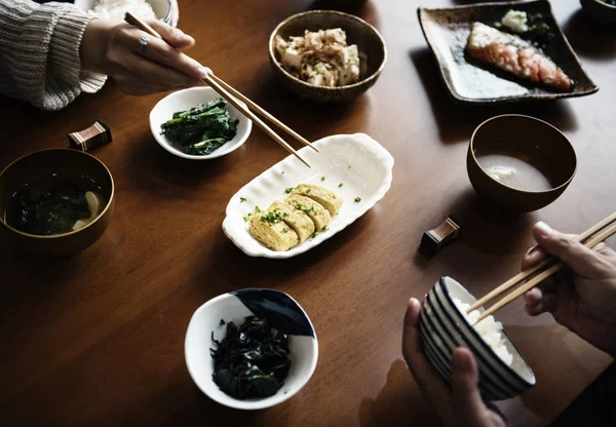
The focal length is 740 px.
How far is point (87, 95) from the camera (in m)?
0.871
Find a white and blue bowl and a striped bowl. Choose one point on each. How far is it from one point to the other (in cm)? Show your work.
White and blue bowl: at (237, 314), depth ≈ 67.3 cm
Striped bowl: at (463, 335), depth ≈ 58.9 cm
Difference in the image plane ≈ 18.7 cm
Depth difference = 67.3 - 58.9 = 8.4 cm
Distance = √(difference in the image plane² + depth difference²) = √(18.7² + 8.4²) = 20.5 cm
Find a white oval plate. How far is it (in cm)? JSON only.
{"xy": [330, 164], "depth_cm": 83.9}
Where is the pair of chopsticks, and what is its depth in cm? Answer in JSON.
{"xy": [235, 96], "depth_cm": 81.2}
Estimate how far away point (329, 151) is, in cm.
83.9
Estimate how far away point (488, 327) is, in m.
0.649
